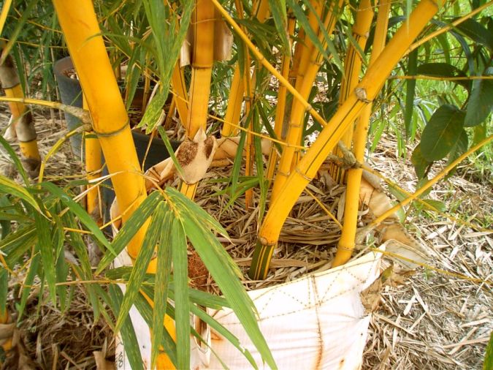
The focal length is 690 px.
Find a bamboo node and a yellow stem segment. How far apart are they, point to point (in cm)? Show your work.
Bamboo node: at (112, 131), depth ≈ 85.9 cm
Yellow stem segment: at (280, 106), depth ≈ 123.4 cm
Gap in the image plane ≈ 24.0 cm
Depth gap = 123.4 − 85.9 = 37.5 cm
Straight-line distance = √(gap in the image plane² + depth gap²) = √(24.0² + 37.5²) = 44.5 cm
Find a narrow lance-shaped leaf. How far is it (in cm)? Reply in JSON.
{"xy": [140, 264], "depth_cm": 80.7}
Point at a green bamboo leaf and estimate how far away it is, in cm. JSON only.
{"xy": [226, 281], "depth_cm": 78.3}
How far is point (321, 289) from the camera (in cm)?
110.5
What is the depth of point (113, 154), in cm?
88.2
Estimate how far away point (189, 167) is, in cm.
103.1
